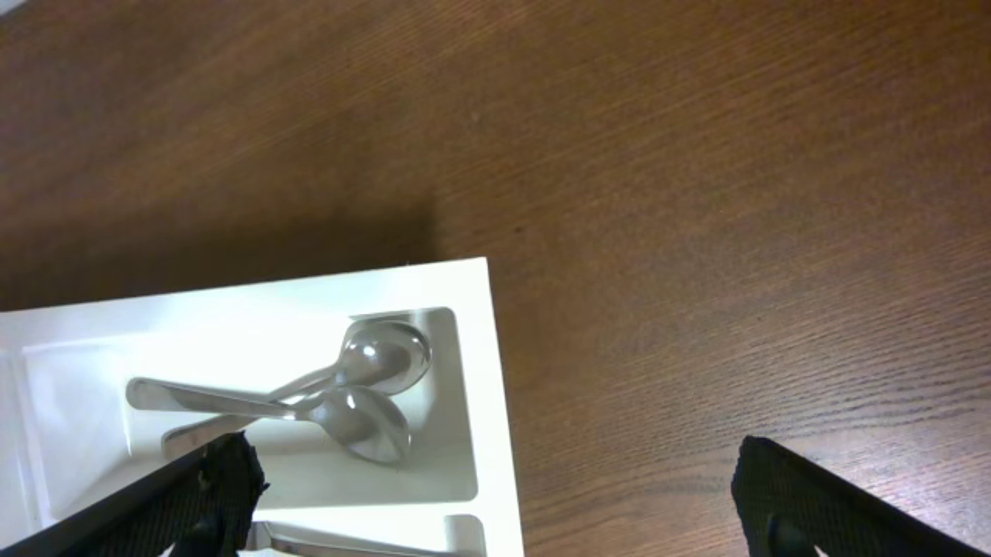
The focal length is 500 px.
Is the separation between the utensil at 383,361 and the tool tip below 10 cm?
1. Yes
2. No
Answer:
2
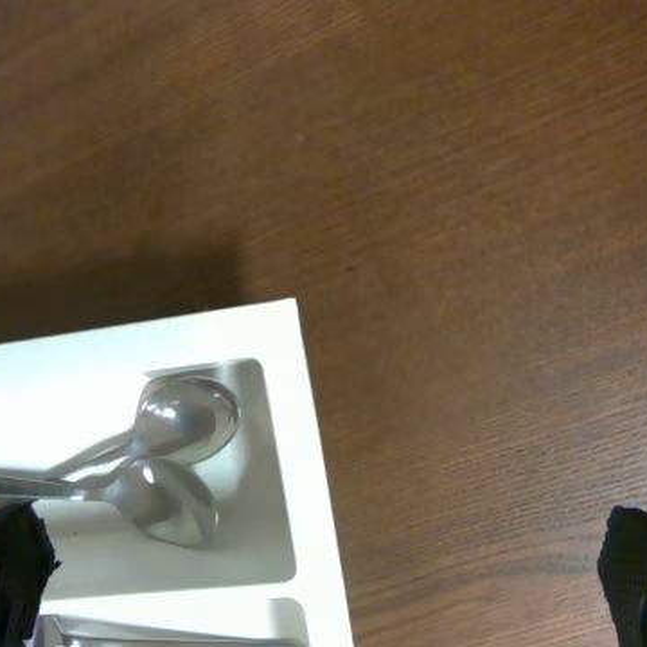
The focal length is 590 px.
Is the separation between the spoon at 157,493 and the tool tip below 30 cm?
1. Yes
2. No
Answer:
1
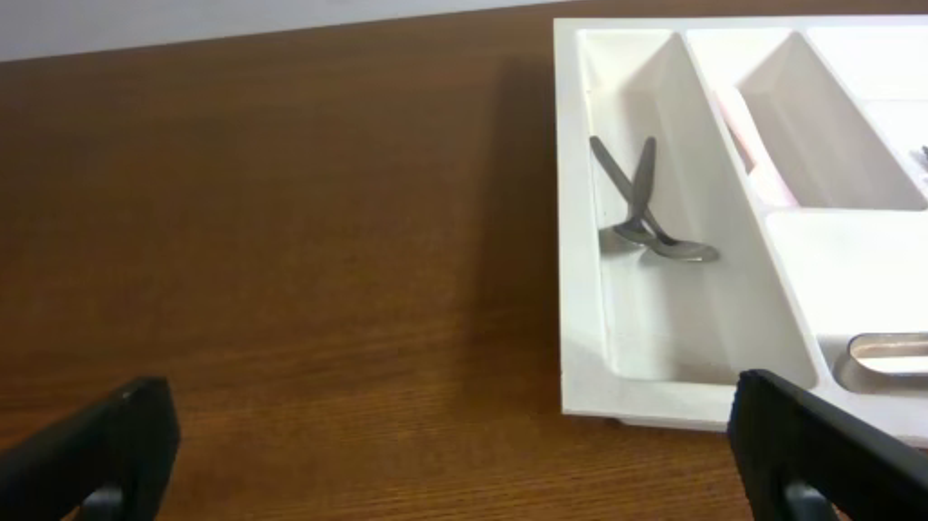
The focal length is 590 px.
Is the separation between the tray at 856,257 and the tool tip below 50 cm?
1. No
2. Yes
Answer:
2
